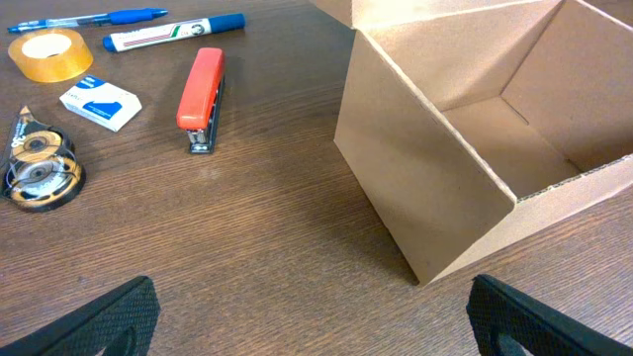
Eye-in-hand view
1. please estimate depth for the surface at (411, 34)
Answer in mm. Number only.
211
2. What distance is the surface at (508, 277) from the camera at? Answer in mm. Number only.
216
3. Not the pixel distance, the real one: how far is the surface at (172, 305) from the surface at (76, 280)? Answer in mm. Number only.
60
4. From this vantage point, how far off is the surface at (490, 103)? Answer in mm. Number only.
319
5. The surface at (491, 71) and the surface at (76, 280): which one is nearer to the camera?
surface at (76, 280)
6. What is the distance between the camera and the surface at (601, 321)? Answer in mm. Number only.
204
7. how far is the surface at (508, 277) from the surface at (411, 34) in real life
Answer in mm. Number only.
176
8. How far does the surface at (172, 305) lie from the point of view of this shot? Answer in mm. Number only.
186
